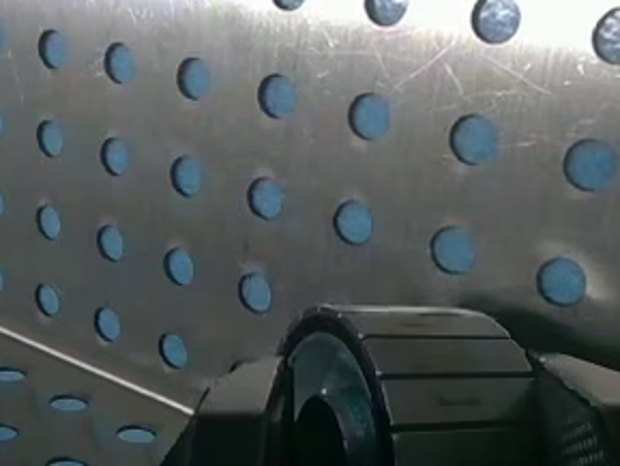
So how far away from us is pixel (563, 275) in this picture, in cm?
Roughly 11.4 cm
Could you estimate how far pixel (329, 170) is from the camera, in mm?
Roughly 132 mm
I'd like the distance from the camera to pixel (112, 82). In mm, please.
Roughly 153 mm
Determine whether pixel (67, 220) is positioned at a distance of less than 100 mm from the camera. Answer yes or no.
No
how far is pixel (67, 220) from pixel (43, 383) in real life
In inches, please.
Roughly 1.3 in
